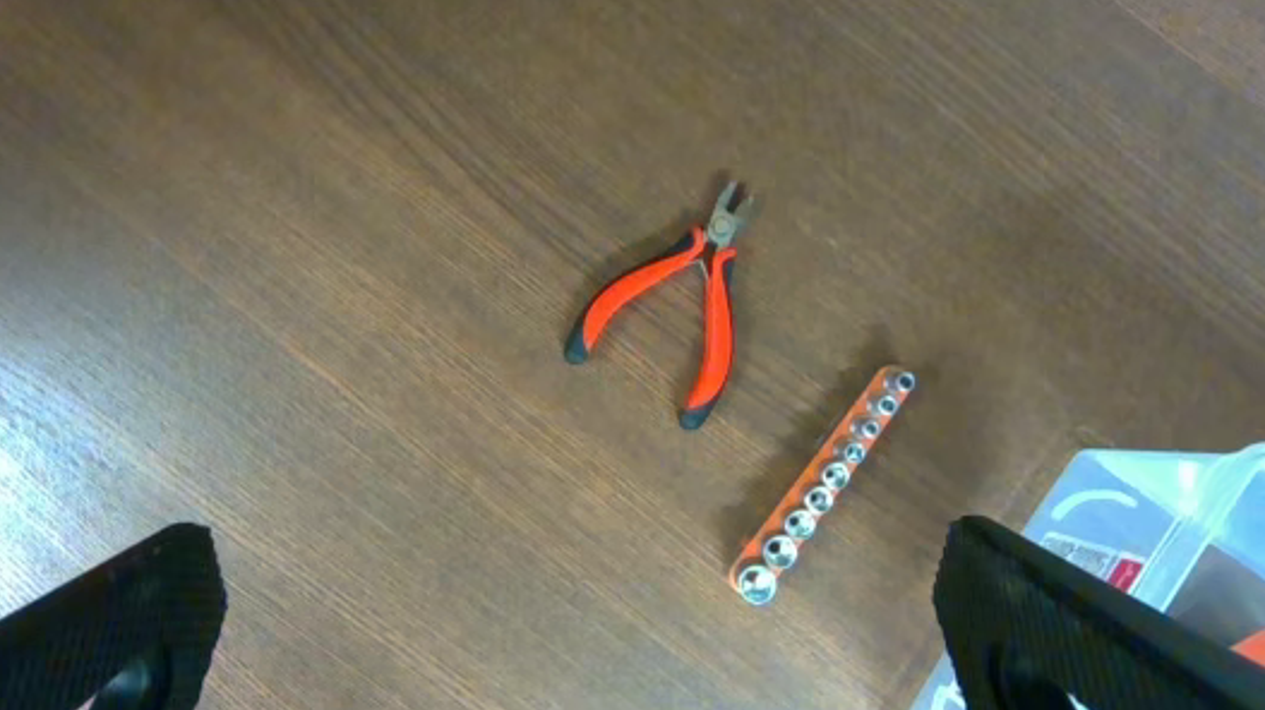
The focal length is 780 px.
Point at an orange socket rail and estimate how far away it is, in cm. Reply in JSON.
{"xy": [771, 550], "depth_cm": 33.2}
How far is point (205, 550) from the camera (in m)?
0.093
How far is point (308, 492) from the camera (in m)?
0.338
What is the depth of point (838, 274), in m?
0.359
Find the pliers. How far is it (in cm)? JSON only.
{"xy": [704, 248], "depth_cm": 35.1}
